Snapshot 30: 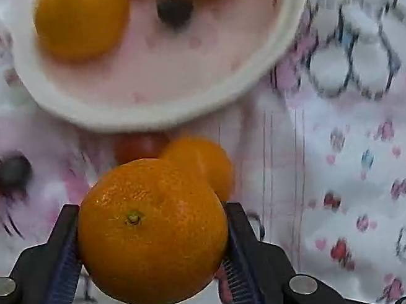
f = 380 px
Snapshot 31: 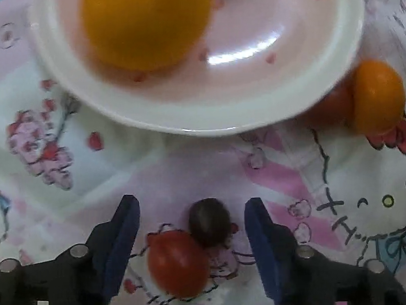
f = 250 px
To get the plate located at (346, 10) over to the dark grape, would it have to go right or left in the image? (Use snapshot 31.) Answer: left
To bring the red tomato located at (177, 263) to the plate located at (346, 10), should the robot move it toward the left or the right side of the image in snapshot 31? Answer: right
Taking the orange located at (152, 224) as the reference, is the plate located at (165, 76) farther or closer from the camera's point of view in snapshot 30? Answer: farther
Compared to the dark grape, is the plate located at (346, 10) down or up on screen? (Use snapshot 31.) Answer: up
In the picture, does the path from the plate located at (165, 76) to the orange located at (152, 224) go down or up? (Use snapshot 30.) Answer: down
